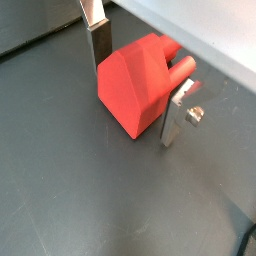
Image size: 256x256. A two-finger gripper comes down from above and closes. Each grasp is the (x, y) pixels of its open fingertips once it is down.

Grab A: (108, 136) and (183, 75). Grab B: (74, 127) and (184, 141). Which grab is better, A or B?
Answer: A

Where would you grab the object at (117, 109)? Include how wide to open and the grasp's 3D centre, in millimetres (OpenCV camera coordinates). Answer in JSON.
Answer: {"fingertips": [[87, 82], [180, 97]], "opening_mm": 81, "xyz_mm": [7, -25, 135]}

